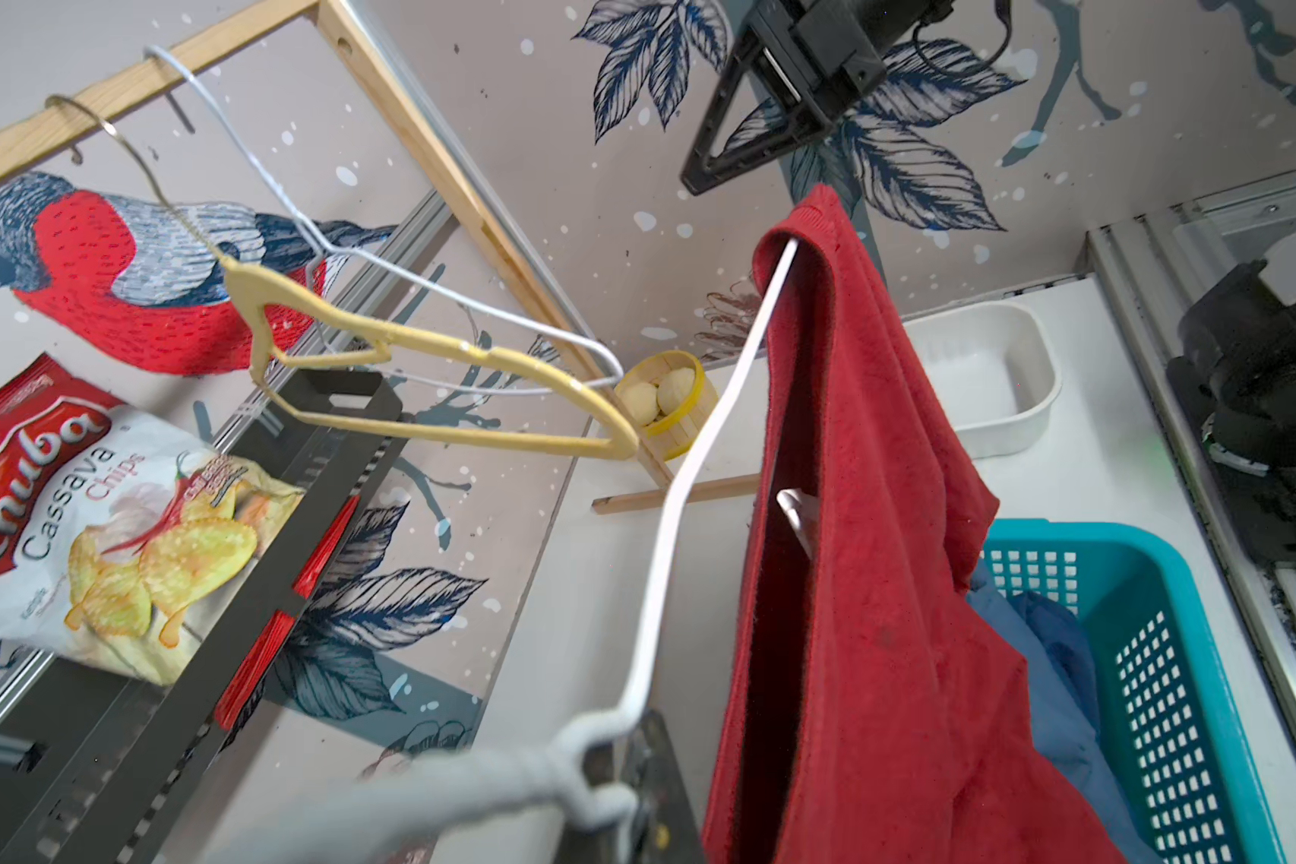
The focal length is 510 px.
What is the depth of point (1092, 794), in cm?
28.5
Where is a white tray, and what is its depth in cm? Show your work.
Position in the image: (981, 346)
Opposite edges: (963, 307), (1029, 444)
Span in the image = sqrt((1029 - 963)^2 + (444 - 307)^2) = 152 px
Physical span ≈ 16.6 cm
Distance from the camera = focal length * physical span / span in the image = 510 * 16.6 / 152 = 55.7 cm
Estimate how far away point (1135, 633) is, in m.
0.344
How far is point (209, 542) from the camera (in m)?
0.382
